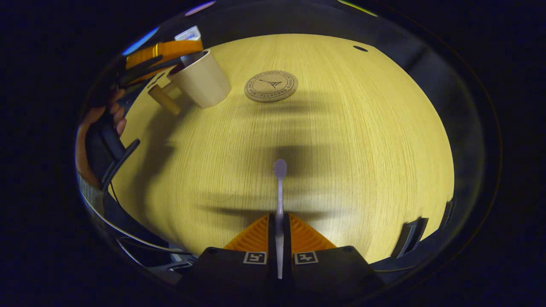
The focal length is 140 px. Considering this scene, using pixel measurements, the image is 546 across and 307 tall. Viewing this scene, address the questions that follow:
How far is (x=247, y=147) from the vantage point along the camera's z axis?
0.568ft

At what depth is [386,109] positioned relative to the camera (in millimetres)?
163

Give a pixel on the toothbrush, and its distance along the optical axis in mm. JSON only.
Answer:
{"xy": [279, 187], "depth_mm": 145}

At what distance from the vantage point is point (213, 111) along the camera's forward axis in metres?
0.20

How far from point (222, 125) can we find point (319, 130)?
5.47 inches

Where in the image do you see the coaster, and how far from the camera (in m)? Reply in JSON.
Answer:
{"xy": [271, 86], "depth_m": 0.203}

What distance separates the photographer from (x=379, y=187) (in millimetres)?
132

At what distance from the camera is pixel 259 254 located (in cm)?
6.6

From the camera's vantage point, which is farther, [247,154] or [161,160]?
[161,160]

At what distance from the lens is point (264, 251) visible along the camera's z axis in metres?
0.07

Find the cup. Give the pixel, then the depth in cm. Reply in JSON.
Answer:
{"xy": [202, 81], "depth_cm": 15.2}

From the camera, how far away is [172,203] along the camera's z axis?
0.538 ft

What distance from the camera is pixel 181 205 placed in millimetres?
161

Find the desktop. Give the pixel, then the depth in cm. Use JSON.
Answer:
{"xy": [362, 149], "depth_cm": 15.1}

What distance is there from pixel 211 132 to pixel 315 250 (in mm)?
207

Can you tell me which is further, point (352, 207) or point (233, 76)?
point (233, 76)

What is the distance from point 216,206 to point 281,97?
19.9 cm

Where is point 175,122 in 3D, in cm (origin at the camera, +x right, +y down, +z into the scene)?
(-19.7, -8.1, 21.7)

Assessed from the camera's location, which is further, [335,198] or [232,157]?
[232,157]

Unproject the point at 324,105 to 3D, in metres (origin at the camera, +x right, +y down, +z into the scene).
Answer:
(0.075, -0.088, 0.179)

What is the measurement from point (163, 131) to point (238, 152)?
20.1 centimetres
